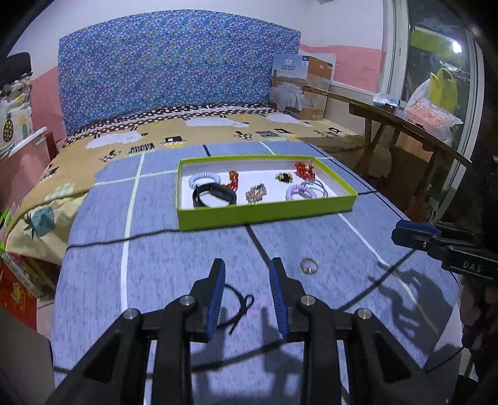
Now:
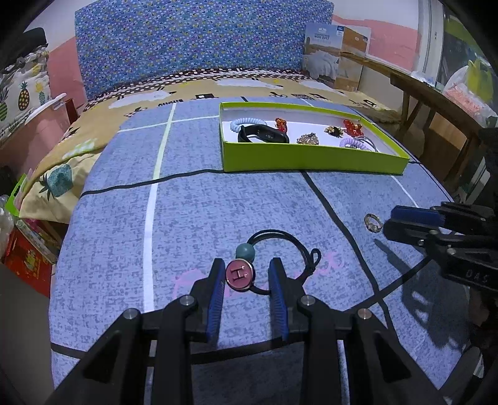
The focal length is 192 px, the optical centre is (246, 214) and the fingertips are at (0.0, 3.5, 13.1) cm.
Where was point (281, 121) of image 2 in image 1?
[234, 174]
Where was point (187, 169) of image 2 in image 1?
[151, 228]
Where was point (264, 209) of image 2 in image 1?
[210, 264]
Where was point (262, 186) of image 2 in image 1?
[210, 243]
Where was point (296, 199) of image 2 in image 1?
[238, 252]
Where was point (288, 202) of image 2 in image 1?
[230, 256]
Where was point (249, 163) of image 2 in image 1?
[200, 223]
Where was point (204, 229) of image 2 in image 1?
[164, 281]
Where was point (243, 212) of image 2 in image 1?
[194, 267]
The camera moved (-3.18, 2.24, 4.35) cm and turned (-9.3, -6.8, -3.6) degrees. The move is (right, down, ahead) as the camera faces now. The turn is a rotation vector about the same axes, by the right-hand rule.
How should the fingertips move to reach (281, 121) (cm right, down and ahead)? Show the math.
Match in image 1: (234, 174)
Lens distortion: too large to triangulate
Depth ≈ 27.1 cm
Right of the camera ≈ 5.5 cm
Down from the camera ≈ -14.4 cm
From the fingertips = (right, down, depth) − fingertips = (5.5, -14.4, 27.1) − (0.0, 3.5, 13.1) = (5.5, -17.9, 14.0) cm
Between the fingers? no
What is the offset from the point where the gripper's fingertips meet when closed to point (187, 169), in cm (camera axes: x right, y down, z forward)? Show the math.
Match in image 1: (151, 228)
Lens distortion: too large to triangulate
Depth ≈ 19.5 cm
Right of the camera ≈ -6.3 cm
Down from the camera ≈ -4.8 cm
From the fingertips = (right, down, depth) − fingertips = (-6.3, -4.8, 19.5) − (0.0, 3.5, 13.1) = (-6.3, -8.3, 6.4) cm
Between the fingers? no
